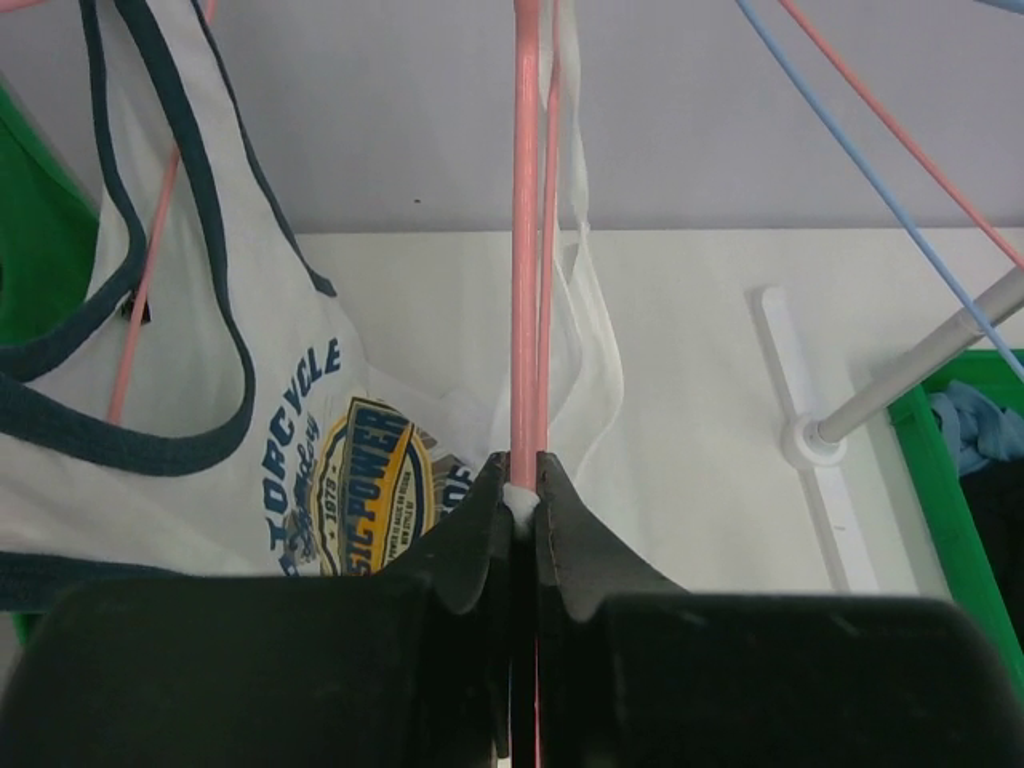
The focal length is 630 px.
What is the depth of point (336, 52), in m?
0.522
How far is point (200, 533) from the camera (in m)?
0.262
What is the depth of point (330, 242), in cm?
70.3
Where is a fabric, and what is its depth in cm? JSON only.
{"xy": [983, 432], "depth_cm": 63.8}
